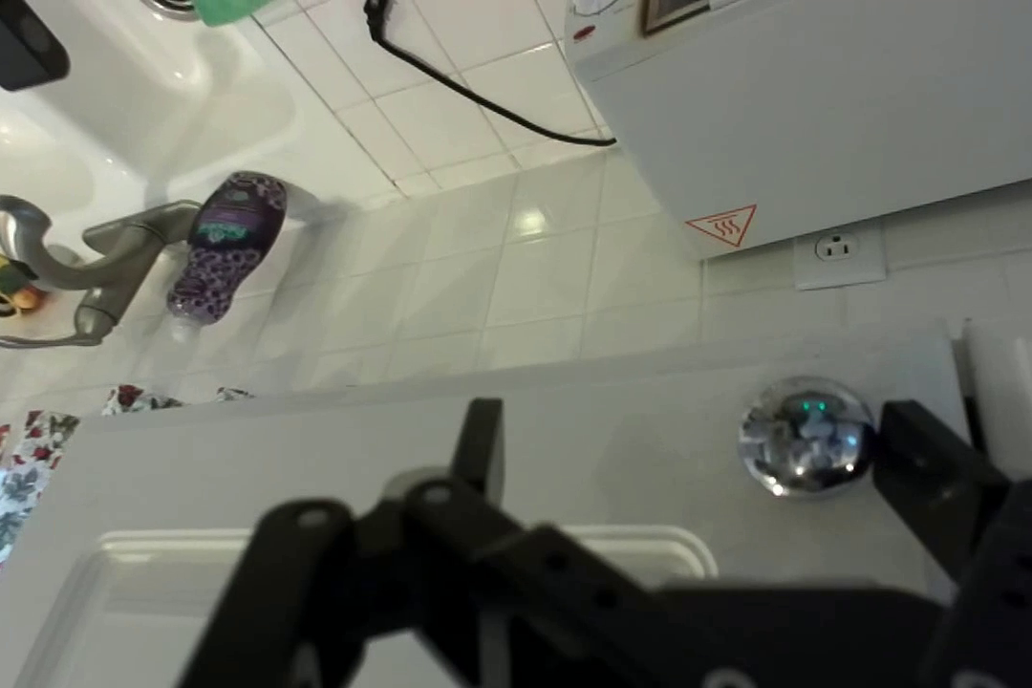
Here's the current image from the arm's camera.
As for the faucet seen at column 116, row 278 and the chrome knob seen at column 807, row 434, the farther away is the faucet.
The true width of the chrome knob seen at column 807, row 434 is 0.031 metres.
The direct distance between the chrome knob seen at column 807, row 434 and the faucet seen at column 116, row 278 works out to 1.057 metres.
